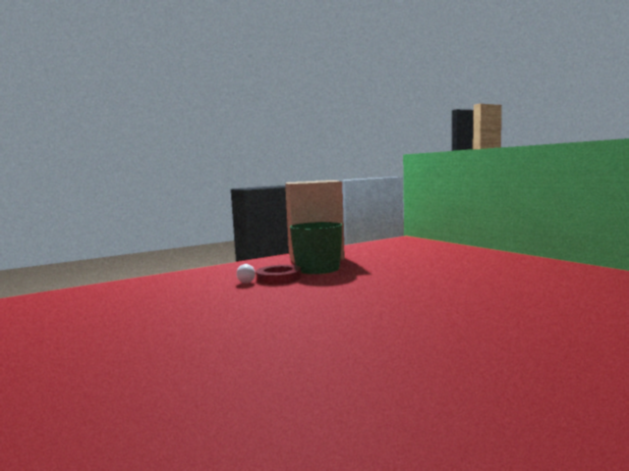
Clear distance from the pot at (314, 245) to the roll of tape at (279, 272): 0.013 m
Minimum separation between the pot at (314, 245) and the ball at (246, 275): 0.129 m
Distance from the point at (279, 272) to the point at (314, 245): 0.119 m
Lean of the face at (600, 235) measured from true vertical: 0°
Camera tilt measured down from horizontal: 9°
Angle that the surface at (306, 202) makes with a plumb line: 0°
